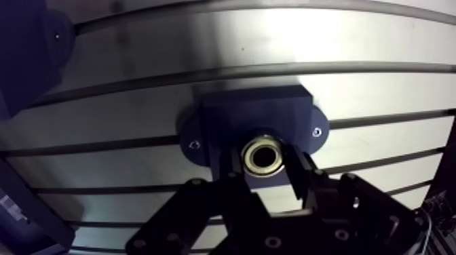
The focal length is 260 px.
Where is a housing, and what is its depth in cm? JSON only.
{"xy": [251, 112], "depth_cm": 17.3}
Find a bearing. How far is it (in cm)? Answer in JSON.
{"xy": [266, 155], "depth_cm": 18.3}
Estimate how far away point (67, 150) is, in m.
0.21
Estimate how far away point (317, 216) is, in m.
0.10
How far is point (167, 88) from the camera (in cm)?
18.7
